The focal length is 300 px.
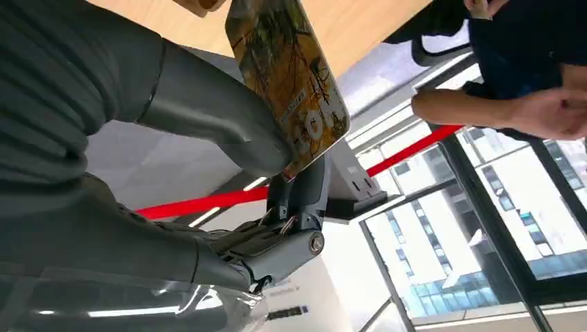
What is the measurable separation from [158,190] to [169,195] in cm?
22.2

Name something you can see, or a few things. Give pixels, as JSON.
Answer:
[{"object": "card", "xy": [291, 77]}]

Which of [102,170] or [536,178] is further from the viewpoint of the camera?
[536,178]

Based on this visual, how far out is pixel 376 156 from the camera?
11.723 ft

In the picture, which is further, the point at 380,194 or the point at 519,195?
the point at 519,195

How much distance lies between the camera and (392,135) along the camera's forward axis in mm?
3447

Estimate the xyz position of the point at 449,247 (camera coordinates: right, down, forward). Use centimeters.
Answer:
(167.4, 85.8, 320.2)

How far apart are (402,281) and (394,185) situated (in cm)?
108.6

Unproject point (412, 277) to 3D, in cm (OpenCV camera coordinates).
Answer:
(132.7, 122.3, 332.5)

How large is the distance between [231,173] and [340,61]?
9.311 feet

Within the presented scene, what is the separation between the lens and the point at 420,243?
332.5 cm

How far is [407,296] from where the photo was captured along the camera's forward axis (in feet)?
10.758

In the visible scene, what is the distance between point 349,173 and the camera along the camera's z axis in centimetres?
123.6

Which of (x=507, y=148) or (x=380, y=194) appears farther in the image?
(x=507, y=148)

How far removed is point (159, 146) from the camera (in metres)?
2.093

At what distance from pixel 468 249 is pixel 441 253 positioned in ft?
0.875

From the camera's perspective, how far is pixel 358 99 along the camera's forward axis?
303.3cm

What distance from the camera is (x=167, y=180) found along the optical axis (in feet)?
8.850
